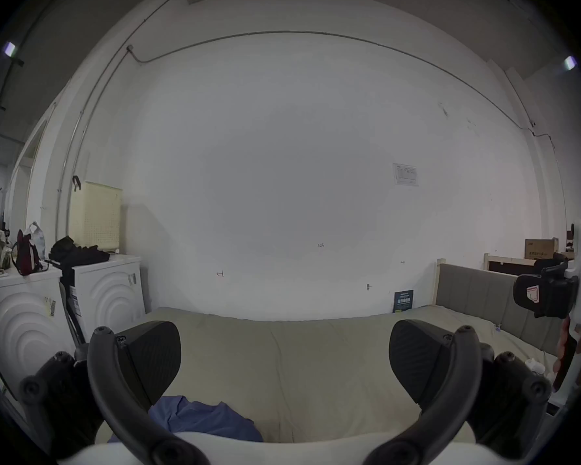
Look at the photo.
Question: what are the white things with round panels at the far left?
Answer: look like front-load washing machines

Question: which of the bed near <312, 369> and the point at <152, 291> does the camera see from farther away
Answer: point at <152, 291>

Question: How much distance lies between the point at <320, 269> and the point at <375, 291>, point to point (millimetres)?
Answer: 432

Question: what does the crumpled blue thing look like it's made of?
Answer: fabric

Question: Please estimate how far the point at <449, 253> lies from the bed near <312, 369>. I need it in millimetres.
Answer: 1359

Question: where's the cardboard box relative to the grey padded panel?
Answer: The cardboard box is behind the grey padded panel, up near the right edge of the view.

